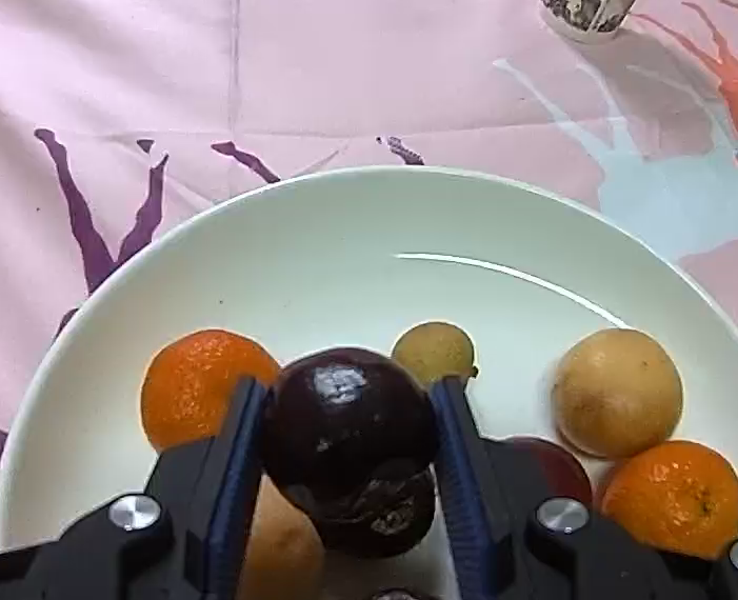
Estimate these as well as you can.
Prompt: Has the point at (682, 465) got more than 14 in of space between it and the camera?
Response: no

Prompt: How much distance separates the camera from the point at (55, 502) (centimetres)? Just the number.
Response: 16.8

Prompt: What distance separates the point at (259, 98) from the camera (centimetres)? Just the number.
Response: 29.6

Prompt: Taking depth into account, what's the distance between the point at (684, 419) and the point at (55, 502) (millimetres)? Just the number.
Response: 211

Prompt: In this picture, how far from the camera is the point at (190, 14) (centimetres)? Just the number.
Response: 32.5

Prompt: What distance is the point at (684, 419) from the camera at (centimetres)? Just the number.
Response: 21.4

